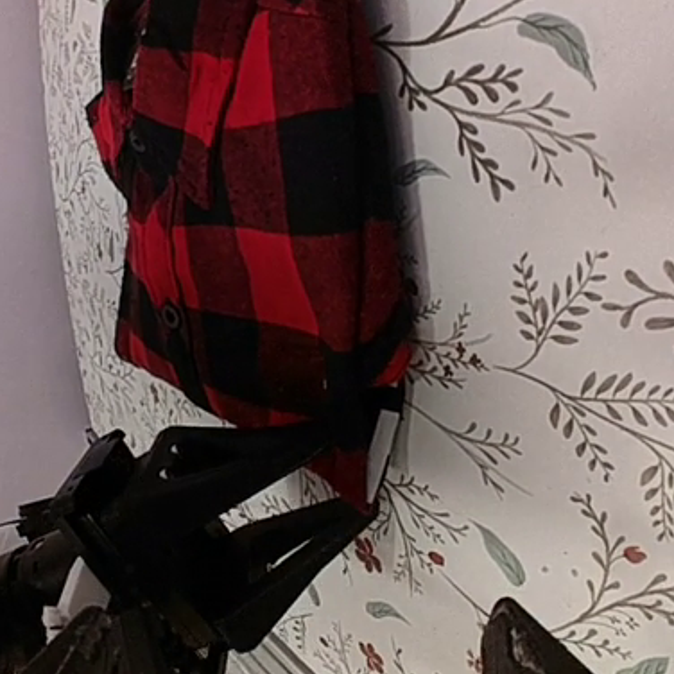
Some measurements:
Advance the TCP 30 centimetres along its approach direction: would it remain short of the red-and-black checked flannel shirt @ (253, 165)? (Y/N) N
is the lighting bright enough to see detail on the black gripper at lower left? Not really, the gripper is mostly in deep shadow with little detail visible.
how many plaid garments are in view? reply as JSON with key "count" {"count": 1}
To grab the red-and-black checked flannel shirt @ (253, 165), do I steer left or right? left
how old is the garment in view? Can't tell its age from a photo.
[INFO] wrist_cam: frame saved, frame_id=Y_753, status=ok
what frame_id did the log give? Y_753
